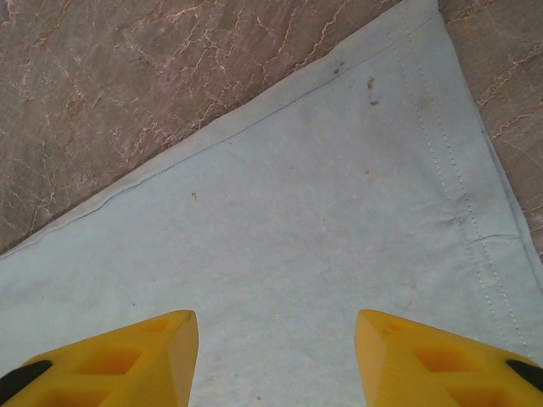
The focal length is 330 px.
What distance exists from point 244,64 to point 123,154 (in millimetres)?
89

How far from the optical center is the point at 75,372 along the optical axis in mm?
61

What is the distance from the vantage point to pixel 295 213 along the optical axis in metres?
0.17

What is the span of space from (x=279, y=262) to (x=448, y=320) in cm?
8.5

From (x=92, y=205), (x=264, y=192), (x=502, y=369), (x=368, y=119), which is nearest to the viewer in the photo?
(x=502, y=369)

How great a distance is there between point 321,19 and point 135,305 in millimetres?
195

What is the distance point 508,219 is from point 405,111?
0.06 meters

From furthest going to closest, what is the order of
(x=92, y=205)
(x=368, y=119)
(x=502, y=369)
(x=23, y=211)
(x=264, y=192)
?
1. (x=23, y=211)
2. (x=92, y=205)
3. (x=264, y=192)
4. (x=368, y=119)
5. (x=502, y=369)

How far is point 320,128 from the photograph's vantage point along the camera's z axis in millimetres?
154

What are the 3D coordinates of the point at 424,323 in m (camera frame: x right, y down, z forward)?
(0.071, 0.059, 0.157)

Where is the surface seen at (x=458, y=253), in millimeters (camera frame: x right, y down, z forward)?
(82, 23, 147)

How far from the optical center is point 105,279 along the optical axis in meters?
0.21

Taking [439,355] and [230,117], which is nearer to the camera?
[439,355]

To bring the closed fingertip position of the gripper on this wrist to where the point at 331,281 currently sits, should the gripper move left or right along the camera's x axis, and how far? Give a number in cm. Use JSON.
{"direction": "right", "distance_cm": 2.8}

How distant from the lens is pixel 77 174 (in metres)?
0.20

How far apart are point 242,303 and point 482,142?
0.14 m

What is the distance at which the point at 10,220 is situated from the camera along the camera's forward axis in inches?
9.12

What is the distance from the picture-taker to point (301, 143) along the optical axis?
15.8 cm

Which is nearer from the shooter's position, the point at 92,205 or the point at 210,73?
the point at 210,73

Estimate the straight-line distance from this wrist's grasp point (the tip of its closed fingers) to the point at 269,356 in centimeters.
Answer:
10.9

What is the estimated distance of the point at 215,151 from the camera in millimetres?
173

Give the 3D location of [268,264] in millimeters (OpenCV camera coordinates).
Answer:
(-3, 34, 176)

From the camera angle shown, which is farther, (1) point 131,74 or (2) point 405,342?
(1) point 131,74

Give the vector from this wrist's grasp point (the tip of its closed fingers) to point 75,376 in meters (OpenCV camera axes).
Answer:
(-0.036, -0.003, -0.034)

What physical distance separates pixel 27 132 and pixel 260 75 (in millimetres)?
162

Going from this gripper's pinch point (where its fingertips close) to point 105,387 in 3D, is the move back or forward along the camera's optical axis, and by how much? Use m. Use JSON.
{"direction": "back", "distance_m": 0.036}

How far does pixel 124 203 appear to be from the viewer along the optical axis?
0.20 m
